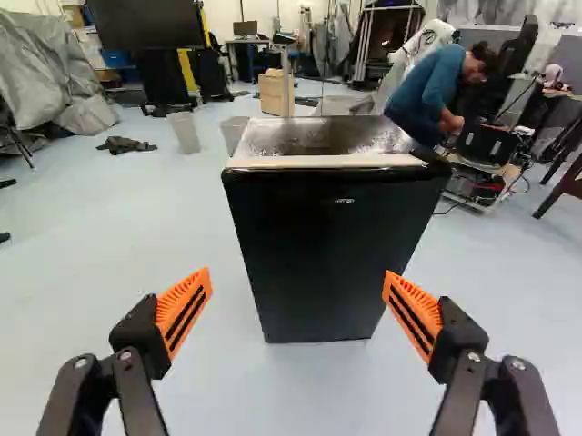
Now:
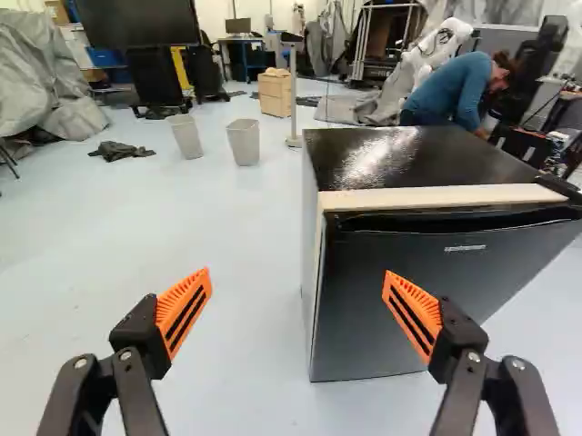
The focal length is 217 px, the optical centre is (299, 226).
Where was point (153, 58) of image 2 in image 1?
[160, 59]
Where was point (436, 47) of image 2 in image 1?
[420, 47]
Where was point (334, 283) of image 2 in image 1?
[247, 232]
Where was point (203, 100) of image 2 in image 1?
[208, 99]
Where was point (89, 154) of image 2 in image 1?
[97, 148]
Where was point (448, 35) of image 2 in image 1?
[433, 36]
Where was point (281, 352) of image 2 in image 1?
[244, 318]
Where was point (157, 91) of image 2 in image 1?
[164, 90]
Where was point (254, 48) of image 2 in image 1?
[260, 50]
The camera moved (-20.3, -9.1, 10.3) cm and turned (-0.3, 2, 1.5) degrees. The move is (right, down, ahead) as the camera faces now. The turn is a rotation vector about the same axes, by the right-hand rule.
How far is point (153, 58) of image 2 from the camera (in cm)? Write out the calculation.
Match in image 1: (160, 59)
Lens distortion: small
With the camera's turn undone = (160, 59) rotated by (0.3, -2, -1.5) degrees = (144, 57)
Disparity in x = 144 - 153 = -9 px, too small to triangulate
Depth by eye ≈ 305.5 cm
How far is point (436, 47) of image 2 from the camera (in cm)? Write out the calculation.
Match in image 1: (420, 47)
Lens distortion: small
With the camera's turn undone = (420, 47) rotated by (0.3, -2, -1.5) degrees = (406, 45)
Disparity in x = 406 - 436 = -30 px
Pixels from centre = 406 - 299 = 107 px
Depth = (focal length × move right - pixels from centre × move ahead) / disparity = (217 × (-20.3) - 107 × 10.3) / (-30) = (-4405.1 - 1102.1) / (-30) = -5507.2 / (-30) = 183.6 cm
